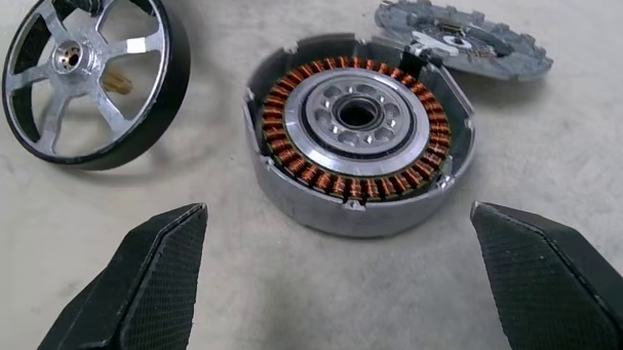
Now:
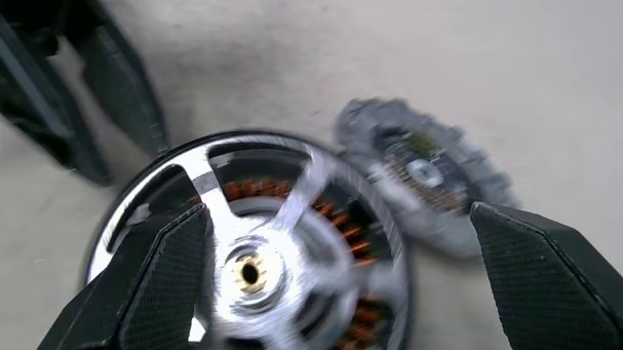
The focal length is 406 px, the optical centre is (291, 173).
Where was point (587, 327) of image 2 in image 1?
on the gripper
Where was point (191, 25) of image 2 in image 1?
out of view
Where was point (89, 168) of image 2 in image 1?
moved
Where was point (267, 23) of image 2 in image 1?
out of view
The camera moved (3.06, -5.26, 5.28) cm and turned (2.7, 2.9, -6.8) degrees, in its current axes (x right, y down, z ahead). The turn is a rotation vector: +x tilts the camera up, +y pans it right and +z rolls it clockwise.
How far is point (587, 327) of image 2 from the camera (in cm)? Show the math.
Match in image 1: it moves with the camera, so can't triangulate
Estimated depth ≈ 6.2 cm
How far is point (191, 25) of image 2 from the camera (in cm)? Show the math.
Match in image 1: out of view, so can't triangulate
Estimated depth ≈ 23.3 cm
